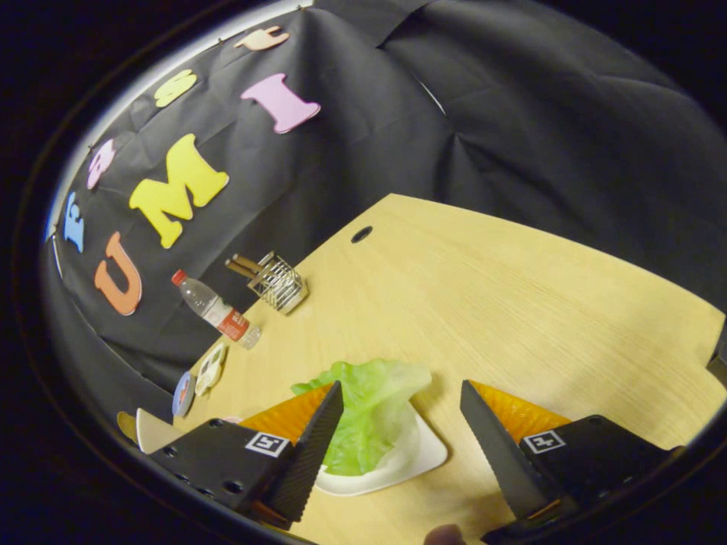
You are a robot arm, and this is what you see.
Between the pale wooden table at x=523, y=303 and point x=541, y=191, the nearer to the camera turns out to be the pale wooden table at x=523, y=303.
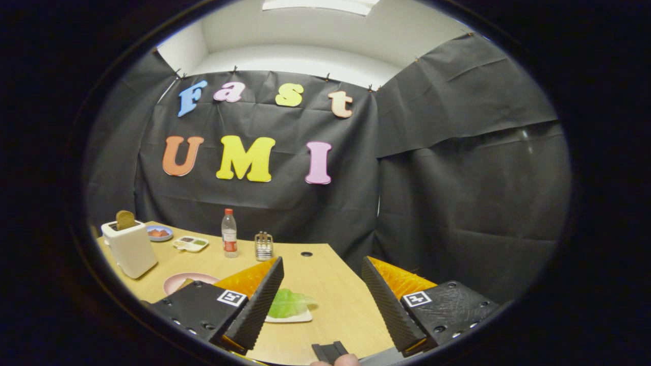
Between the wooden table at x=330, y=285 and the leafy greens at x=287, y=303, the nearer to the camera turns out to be the leafy greens.
